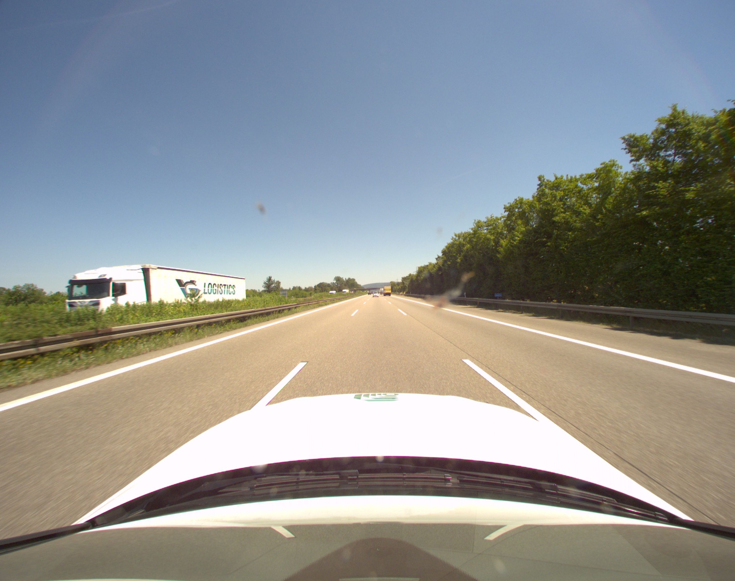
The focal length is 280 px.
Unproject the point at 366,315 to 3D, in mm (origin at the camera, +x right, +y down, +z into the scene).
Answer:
(-378, 1719, 17666)

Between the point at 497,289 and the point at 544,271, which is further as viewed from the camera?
the point at 497,289

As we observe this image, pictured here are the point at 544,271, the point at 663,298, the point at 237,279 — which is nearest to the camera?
the point at 663,298

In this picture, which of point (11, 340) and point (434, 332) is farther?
point (434, 332)

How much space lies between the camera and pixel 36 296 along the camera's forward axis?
2902 cm

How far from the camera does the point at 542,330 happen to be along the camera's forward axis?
1013 cm

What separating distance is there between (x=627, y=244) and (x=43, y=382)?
2075cm

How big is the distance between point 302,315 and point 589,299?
17881 mm

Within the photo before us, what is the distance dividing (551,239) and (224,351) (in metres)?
21.2

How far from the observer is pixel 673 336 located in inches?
332

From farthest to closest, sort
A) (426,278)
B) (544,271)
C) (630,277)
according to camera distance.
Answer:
(426,278), (544,271), (630,277)

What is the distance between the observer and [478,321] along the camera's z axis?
43.9ft

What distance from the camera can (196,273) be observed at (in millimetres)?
23403

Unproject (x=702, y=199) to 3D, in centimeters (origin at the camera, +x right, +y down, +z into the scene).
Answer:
(1186, -315, 989)

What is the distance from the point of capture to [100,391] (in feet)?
14.6

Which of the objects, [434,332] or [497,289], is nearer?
[434,332]

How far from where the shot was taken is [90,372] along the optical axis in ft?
18.4

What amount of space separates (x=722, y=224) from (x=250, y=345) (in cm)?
1693

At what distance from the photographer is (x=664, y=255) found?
38.0ft

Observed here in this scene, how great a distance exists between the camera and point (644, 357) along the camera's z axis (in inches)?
246

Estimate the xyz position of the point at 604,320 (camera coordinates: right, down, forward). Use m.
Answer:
(11.75, 1.58, 13.96)

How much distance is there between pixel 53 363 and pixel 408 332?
9013 mm

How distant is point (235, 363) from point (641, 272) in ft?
54.1
